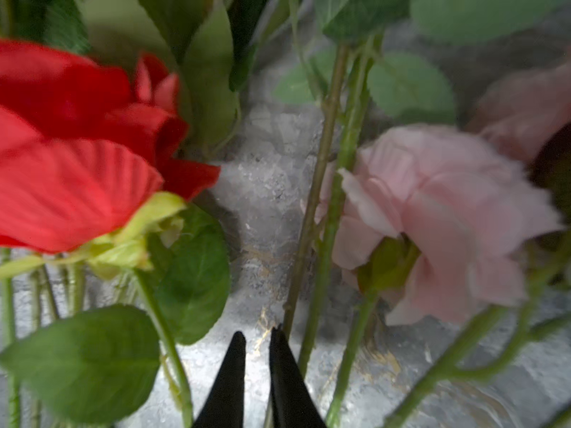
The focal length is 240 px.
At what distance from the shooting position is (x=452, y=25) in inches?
3.17

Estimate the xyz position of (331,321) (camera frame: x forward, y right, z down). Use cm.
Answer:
(12.4, 2.2, 5.0)

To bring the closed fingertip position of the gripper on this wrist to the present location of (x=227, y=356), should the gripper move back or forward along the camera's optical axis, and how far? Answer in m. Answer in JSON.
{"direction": "back", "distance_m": 0.017}

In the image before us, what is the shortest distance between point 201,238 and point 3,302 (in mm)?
136

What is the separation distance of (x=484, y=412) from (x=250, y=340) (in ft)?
0.35

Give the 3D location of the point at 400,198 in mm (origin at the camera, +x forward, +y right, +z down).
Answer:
(80, 36, -5)

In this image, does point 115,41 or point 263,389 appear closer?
point 115,41

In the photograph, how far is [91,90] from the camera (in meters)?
0.06

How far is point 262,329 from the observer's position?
0.13 metres

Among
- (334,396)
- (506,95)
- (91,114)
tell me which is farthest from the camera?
(334,396)

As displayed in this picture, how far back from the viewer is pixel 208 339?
0.13 metres

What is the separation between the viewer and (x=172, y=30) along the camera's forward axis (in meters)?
0.08

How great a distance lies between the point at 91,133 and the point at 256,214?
0.275 feet

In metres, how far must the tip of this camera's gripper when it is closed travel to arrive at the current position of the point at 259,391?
0.05

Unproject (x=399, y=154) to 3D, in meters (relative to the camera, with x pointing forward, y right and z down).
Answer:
(0.079, 0.035, -0.017)

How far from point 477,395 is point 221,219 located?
14.0 centimetres

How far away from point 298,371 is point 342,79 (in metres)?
0.09

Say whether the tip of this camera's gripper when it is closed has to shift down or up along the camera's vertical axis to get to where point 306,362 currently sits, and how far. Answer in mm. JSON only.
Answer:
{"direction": "down", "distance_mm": 18}

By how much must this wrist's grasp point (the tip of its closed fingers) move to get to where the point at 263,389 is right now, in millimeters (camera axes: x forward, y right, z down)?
(32, 0, 38)

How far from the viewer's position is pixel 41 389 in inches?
2.42

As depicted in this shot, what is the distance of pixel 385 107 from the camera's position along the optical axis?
94 millimetres

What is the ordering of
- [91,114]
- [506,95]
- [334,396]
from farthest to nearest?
1. [334,396]
2. [506,95]
3. [91,114]

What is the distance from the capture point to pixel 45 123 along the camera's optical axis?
0.158ft

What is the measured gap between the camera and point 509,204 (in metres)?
0.07

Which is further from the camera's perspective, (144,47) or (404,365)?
(404,365)

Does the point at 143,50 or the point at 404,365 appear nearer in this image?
the point at 143,50
